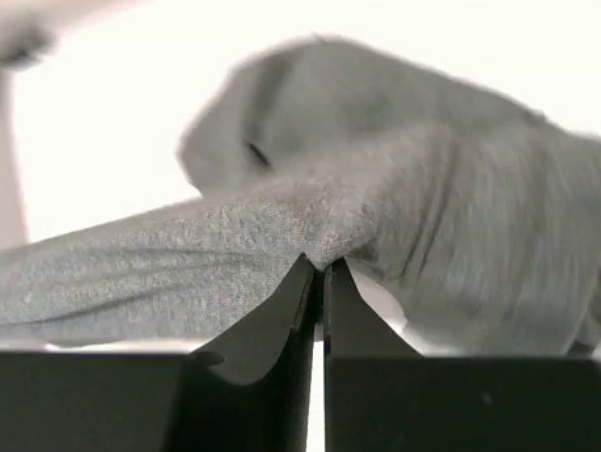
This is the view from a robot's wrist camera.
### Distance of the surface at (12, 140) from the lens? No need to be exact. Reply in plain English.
The surface at (12, 140) is at a depth of 79 centimetres.

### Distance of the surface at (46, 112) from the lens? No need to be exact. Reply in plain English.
The surface at (46, 112) is at a depth of 72 centimetres.

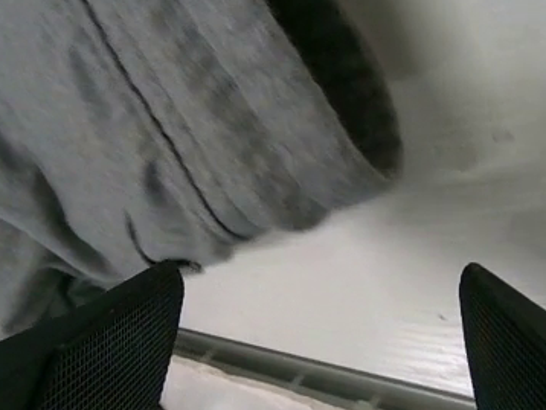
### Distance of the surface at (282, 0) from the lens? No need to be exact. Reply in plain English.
The surface at (282, 0) is at a depth of 15 centimetres.

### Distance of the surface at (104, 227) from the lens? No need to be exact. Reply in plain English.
The surface at (104, 227) is at a depth of 30 centimetres.

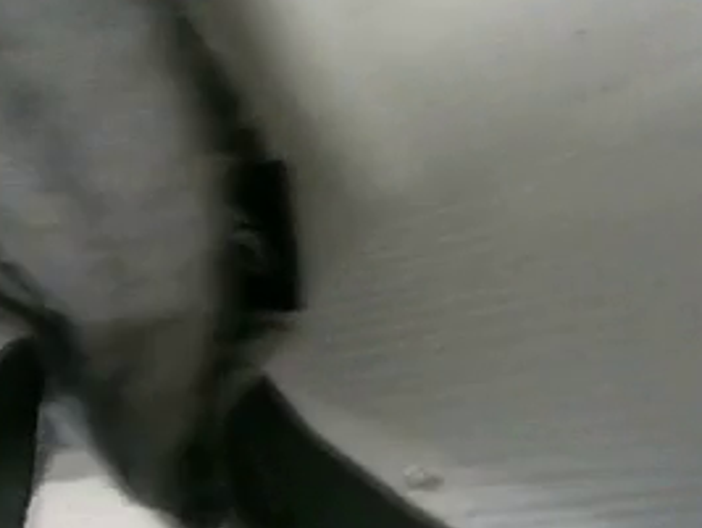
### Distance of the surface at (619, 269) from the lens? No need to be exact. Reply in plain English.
The surface at (619, 269) is at a depth of 12 centimetres.

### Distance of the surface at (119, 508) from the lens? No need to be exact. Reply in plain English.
The surface at (119, 508) is at a depth of 19 centimetres.

